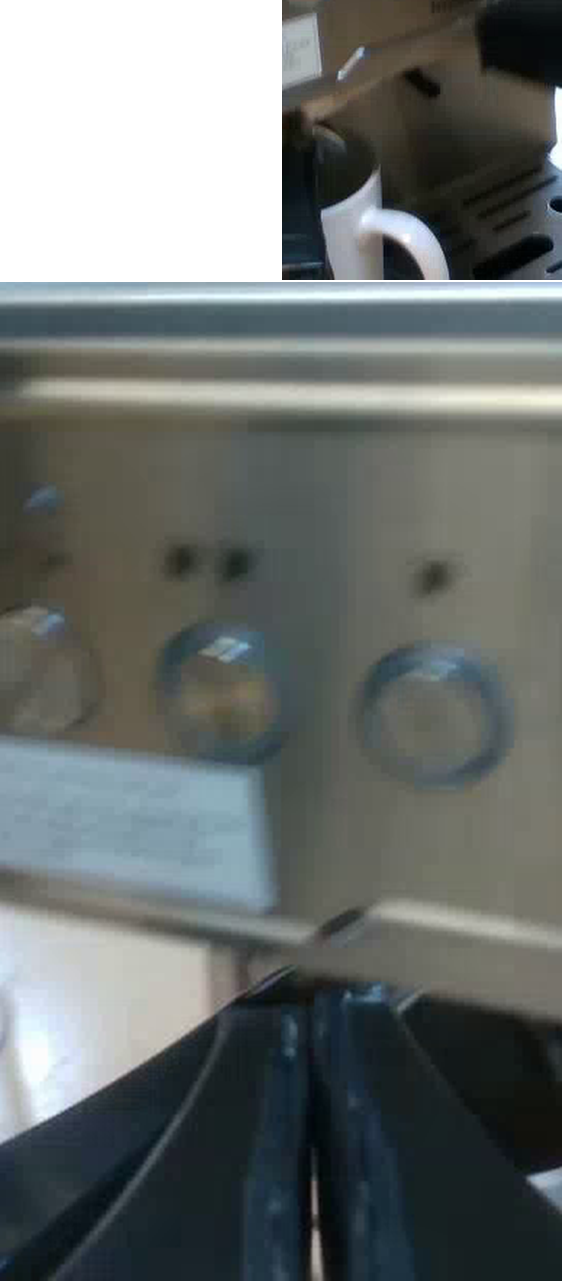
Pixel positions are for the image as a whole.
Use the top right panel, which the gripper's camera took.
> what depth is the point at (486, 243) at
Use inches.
20.1
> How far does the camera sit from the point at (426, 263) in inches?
15.5
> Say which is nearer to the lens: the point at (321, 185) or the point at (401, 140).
point at (321, 185)
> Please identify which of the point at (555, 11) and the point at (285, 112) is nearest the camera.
point at (555, 11)
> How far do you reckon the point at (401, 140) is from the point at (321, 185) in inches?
4.5
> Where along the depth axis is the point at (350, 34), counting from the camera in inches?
12.6
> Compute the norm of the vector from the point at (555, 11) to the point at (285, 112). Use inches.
5.5
